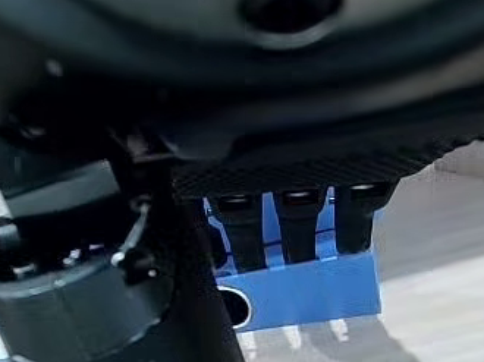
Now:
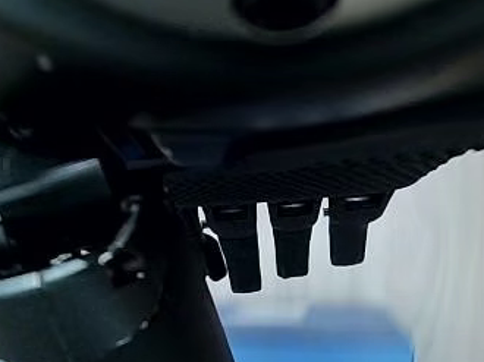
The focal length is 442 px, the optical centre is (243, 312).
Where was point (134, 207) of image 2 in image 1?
on the gripper
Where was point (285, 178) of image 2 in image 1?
on the gripper
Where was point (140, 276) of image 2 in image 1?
on the gripper
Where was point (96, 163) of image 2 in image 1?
on the gripper
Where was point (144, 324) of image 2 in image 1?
on the gripper
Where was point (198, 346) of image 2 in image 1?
on the gripper
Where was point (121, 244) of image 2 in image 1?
on the gripper
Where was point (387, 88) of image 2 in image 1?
on the gripper
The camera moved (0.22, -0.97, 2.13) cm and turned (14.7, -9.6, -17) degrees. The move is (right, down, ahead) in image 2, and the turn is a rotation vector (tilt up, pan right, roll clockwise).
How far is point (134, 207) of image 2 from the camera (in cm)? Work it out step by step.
Same point in image 1: it moves with the camera, so can't triangulate
Depth by eye ≈ 6.1 cm
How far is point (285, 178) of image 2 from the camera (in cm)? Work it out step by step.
Same point in image 1: it moves with the camera, so can't triangulate
Depth by eye ≈ 7.1 cm
